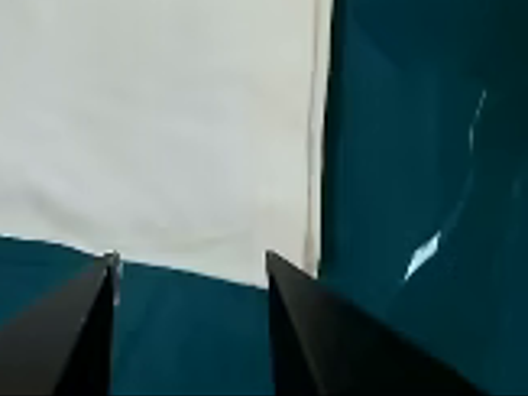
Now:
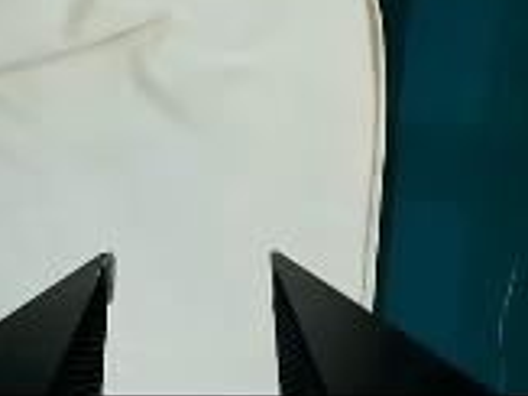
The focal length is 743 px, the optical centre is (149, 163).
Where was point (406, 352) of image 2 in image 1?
on the gripper
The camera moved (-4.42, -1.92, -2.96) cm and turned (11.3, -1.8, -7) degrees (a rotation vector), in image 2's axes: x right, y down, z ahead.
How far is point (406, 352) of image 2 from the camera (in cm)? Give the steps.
Match in image 1: it moves with the camera, so can't triangulate
Estimated depth ≈ 11.9 cm
